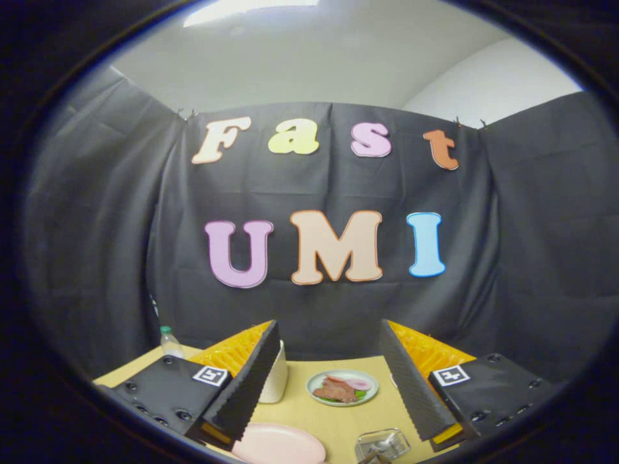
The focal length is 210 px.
camera to the small white plate @ 342,386 distance pls
Answer in m.

0.415 m

What's the camera's distance to point 461,278, in m?

0.685 m

i need the depth for the white cup @ 276,380
Answer in m.

0.374 m

How much further from the lens than point 494,126 is point 326,83, in m?

0.685 m

what is distance of point 472,219 to the camera
Answer in m.

0.723 m

Need the farther of point 498,256 and point 192,156 from the camera.

Point 192,156

Distance of point 407,241 from the lens, in m?

0.770 m

I need the actual distance from the small white plate @ 342,386 to the white cup @ 276,380, not the on-screen one. Answer in m.

0.190 m

